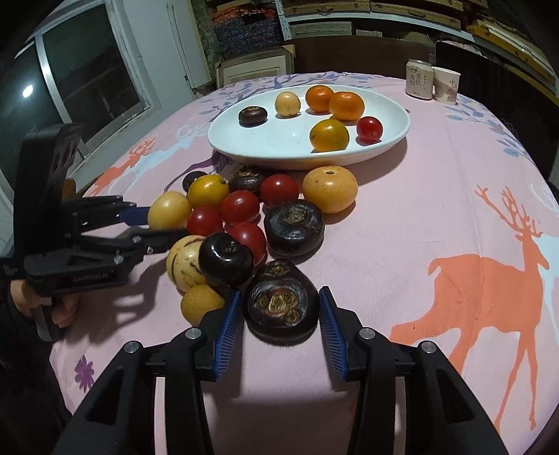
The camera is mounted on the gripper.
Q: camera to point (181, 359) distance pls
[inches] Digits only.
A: 2.4
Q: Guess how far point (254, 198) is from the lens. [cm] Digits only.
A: 16.4
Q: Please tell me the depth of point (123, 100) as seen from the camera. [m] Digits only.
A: 0.925
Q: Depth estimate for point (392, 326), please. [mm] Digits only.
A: 104
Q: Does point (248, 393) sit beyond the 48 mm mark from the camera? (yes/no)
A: Yes.
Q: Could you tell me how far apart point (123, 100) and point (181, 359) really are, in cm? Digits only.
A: 165.9
